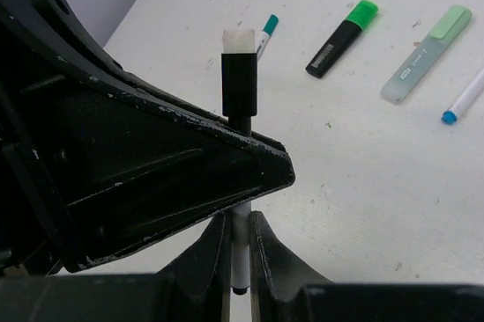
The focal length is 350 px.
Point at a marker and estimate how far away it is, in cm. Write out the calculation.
Position in the image: (364, 12)
Edges: (311, 74), (372, 3)
Size in pixels = sqrt((372 - 311)^2 + (74 - 3)^2) = 94 px
True size: about 10.6 cm
Distance = focal length * true size / size in pixels = 350 * 10.6 / 94 = 39.5 cm
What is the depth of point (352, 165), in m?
0.340
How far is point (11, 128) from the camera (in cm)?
10.1
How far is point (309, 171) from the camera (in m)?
0.359
